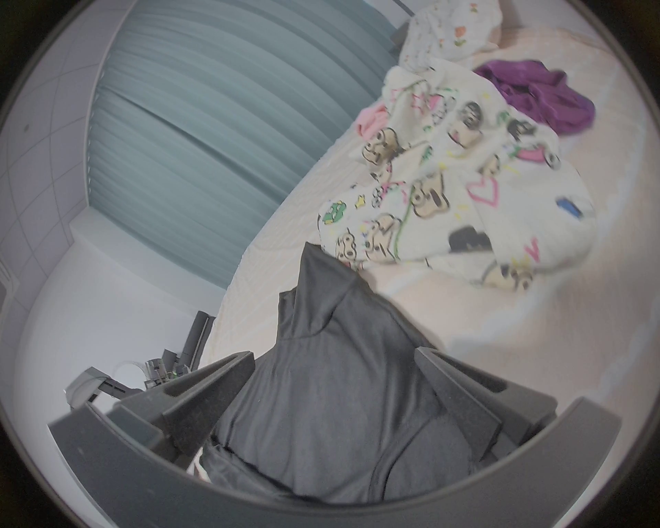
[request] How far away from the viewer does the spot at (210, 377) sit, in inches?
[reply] 2.2 in
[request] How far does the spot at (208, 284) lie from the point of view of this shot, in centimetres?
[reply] 225.3 cm
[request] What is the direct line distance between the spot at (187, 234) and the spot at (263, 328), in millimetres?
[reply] 2031 mm
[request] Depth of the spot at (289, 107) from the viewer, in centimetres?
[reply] 96.3 cm
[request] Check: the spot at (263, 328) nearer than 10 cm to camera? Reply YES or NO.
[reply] NO
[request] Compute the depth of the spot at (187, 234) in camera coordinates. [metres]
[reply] 1.680 m
